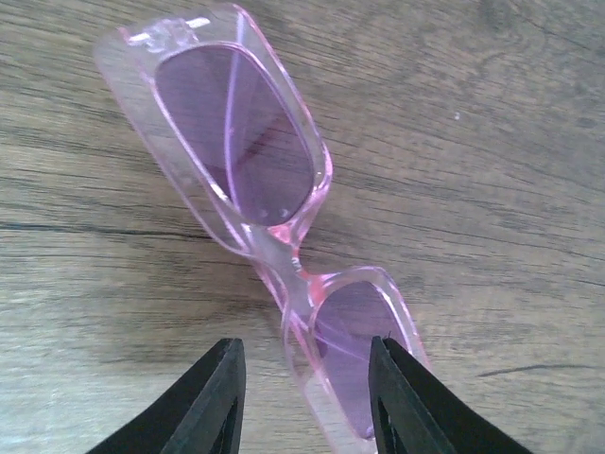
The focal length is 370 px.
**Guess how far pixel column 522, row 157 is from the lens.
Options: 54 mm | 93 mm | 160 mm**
160 mm

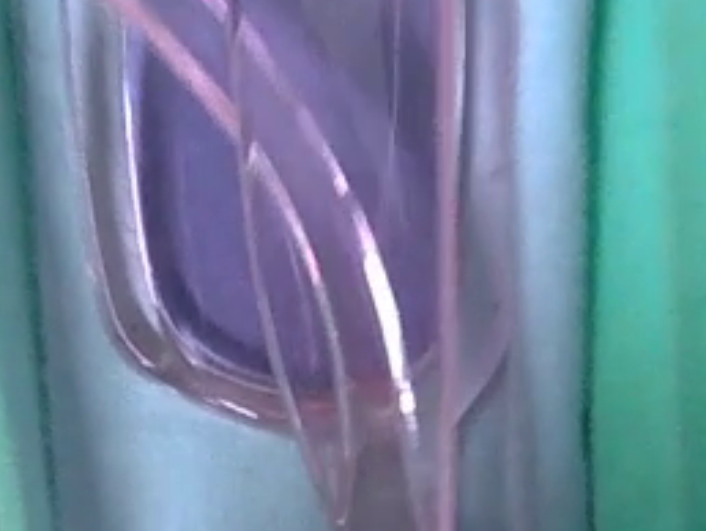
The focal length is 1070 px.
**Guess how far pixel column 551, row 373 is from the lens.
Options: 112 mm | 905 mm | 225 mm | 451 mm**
112 mm

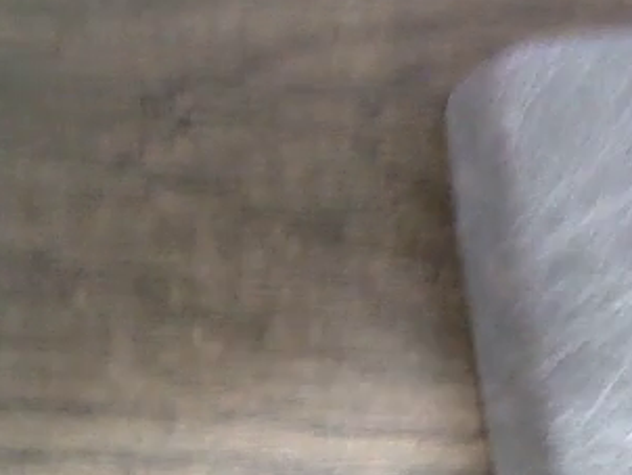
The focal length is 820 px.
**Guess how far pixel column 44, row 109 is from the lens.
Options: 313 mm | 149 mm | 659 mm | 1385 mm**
149 mm

